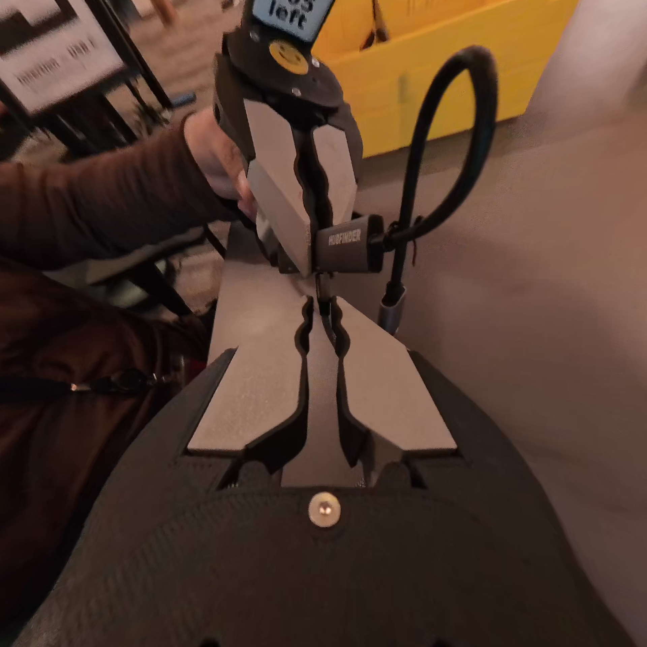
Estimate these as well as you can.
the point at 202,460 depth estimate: 6.2 cm
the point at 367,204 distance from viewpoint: 30.1 cm
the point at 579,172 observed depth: 25.2 cm
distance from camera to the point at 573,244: 22.4 cm
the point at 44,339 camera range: 30.6 cm
